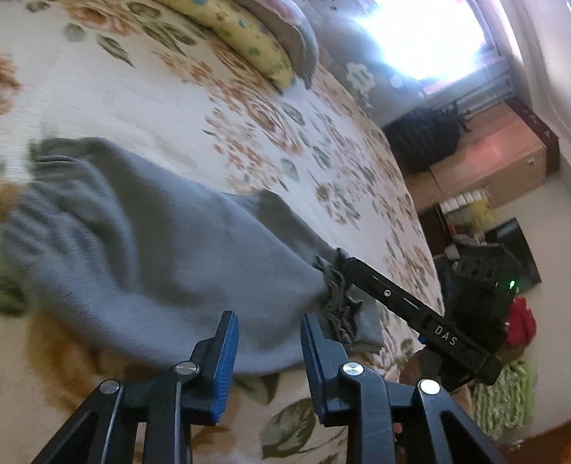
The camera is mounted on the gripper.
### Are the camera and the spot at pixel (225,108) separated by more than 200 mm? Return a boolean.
True

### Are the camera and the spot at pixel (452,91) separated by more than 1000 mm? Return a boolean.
True

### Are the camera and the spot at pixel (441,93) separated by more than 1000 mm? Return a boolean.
True

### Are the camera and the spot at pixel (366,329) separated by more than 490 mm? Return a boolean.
False

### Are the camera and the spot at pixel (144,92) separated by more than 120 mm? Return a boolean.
True

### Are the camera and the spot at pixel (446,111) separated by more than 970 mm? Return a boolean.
True

